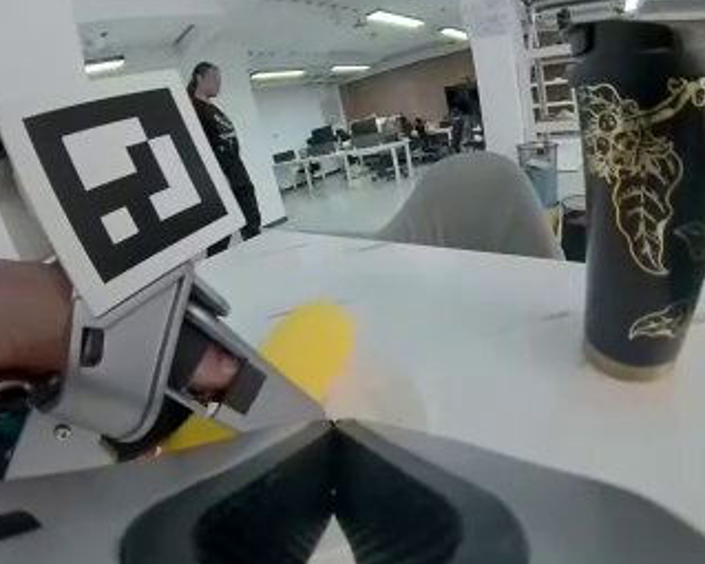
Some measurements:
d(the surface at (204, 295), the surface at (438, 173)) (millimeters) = 739
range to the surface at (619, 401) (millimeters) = 169
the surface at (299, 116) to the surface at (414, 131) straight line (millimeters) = 2060
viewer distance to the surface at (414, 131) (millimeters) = 5589
